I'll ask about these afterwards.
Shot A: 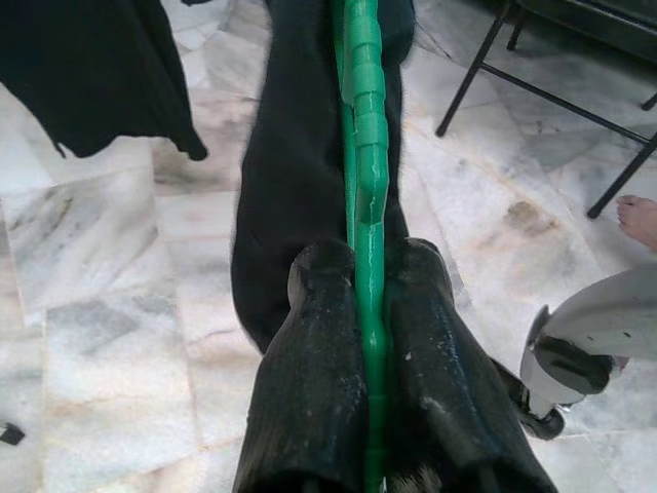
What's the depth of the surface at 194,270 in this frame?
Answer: 85.8 cm.
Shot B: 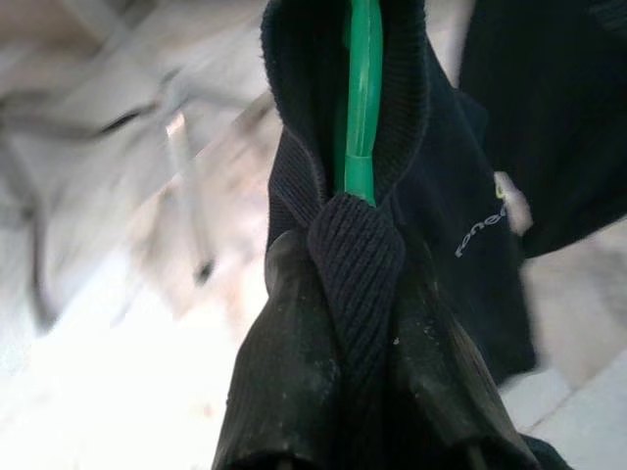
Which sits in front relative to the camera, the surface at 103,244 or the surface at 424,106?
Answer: The surface at 424,106.
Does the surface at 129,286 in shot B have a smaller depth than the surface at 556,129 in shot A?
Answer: Yep.
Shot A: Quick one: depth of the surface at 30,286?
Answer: 82.9 cm.
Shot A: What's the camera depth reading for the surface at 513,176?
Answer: 98.5 cm.
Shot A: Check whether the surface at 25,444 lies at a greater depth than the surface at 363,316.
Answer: Yep.
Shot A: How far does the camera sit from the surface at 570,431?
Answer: 75.5 cm.
